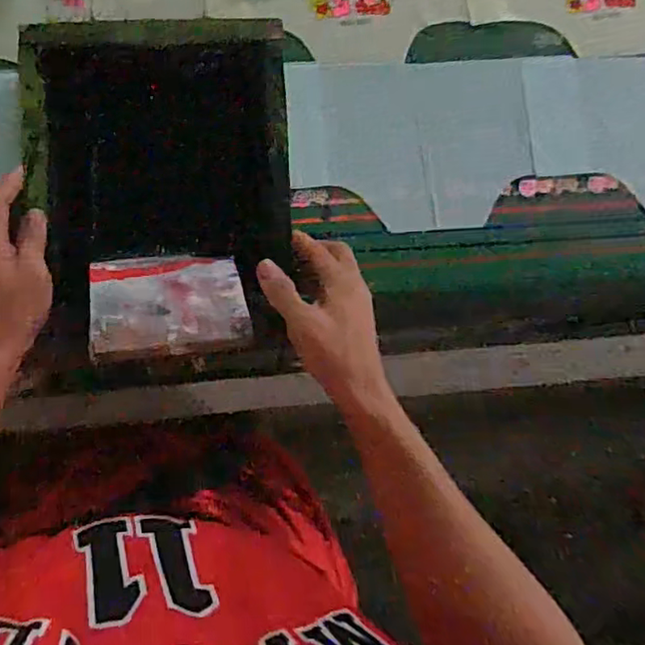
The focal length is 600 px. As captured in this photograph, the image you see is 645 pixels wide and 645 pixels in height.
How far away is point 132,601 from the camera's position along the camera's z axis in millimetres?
368

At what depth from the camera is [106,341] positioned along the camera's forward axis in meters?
0.45

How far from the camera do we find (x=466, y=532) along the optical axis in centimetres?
45.7

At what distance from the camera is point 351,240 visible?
1.904 ft

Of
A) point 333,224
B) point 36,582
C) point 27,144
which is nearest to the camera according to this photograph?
point 36,582

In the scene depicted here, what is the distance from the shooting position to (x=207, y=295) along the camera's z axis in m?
0.49

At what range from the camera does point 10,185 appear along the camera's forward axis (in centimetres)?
42.6

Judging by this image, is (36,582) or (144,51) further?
(144,51)

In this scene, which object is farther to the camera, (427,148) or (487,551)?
(427,148)

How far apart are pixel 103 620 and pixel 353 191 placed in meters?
0.40

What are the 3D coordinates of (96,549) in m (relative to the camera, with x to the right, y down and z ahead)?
(-0.155, 0.149, 0.422)

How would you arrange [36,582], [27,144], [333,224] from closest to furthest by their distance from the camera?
[36,582], [27,144], [333,224]

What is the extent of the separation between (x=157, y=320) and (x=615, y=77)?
1.747 feet

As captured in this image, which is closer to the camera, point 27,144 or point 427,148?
point 27,144

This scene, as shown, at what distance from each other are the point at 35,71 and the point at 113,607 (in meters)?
0.39

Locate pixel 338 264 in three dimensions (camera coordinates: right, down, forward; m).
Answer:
(0.010, -0.051, 0.498)

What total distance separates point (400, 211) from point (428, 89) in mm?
129

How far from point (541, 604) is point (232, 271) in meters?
0.30

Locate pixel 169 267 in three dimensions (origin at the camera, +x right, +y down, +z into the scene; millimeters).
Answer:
(-132, -49, 506)

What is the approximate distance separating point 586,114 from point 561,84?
39 mm

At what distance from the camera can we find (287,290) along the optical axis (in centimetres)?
46.4

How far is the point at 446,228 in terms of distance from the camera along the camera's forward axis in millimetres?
612

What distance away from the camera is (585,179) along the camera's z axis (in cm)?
65.3
